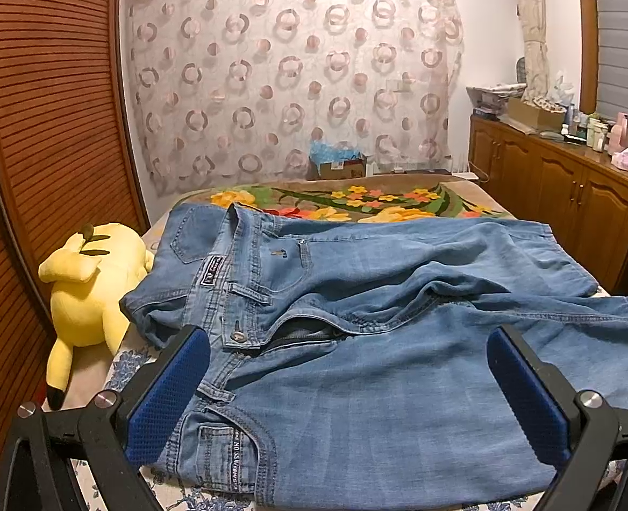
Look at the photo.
- Of the yellow plush toy @ (87, 295) and the blue jeans @ (383, 360), which has the smaller depth?
- the blue jeans
- How far does point (568, 313) lie from the point of view of this shot? No need to be exact.
- 32 centimeters
- which is deeper point (486, 32) or point (288, 431)
- point (486, 32)
- What's the depth of the brown blanket @ (388, 198) in this frame? No need to be exact.
- 139 centimeters
